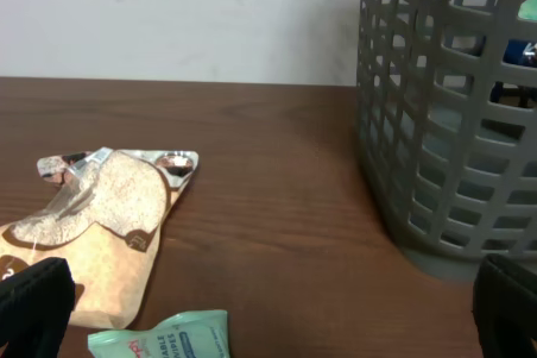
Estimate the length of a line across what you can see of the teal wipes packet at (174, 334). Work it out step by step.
Actual size ≈ 8.2 cm
Opposite edges: (92, 334), (226, 334)
Apparent size = 226 − 92 = 134 px
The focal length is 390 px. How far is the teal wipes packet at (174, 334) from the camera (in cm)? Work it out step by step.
Distance from the camera = focal length × actual size ÷ apparent size = 390 × 8.2 ÷ 134 = 23.9 cm
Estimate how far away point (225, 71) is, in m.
0.608
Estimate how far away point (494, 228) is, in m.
0.251
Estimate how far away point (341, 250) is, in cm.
32.6
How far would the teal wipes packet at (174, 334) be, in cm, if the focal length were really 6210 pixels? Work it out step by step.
Distance from the camera = focal length × actual size ÷ apparent size = 6210 × 8.2 ÷ 134 = 380.0 cm
